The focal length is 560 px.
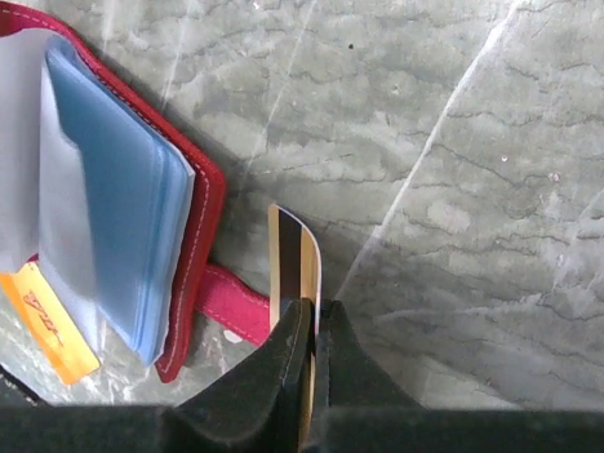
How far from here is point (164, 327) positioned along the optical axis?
196 mm

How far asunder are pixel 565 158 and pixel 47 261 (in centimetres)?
19.8

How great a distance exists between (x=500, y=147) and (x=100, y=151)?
0.405ft

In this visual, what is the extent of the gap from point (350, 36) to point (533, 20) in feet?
0.131

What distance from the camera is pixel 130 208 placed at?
17.8 centimetres

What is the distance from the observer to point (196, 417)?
7.4 cm

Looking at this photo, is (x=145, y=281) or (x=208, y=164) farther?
(x=145, y=281)

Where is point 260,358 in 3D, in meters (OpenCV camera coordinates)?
(-0.007, 0.023, 0.100)

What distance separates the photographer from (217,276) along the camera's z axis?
0.596 feet

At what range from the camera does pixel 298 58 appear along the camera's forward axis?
135mm

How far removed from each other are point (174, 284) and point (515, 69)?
0.125 m

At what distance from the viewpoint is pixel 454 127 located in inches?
4.58

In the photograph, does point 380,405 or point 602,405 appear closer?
point 380,405

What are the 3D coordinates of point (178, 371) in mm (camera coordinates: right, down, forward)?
(-46, 54, 211)

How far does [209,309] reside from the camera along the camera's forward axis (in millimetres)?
189

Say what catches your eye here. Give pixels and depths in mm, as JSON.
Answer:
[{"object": "orange-gold black-striped credit card", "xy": [296, 252], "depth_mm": 158}]

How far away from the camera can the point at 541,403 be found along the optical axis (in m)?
0.128

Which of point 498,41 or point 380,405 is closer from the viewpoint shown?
point 380,405
